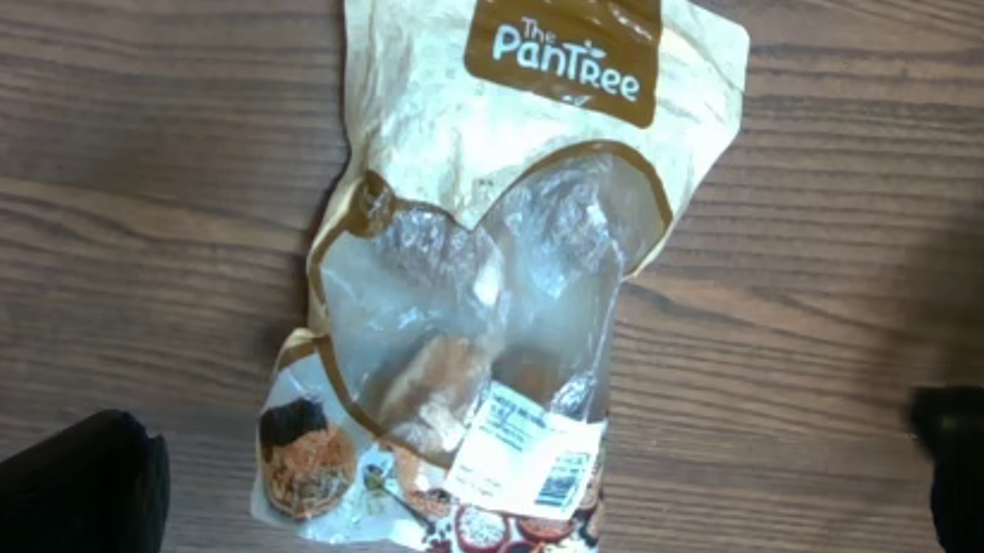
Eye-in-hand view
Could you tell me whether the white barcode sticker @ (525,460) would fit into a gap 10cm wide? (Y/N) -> Y
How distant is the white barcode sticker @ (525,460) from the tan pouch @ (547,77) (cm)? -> 13.1
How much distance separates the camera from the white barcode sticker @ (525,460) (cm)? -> 26.6
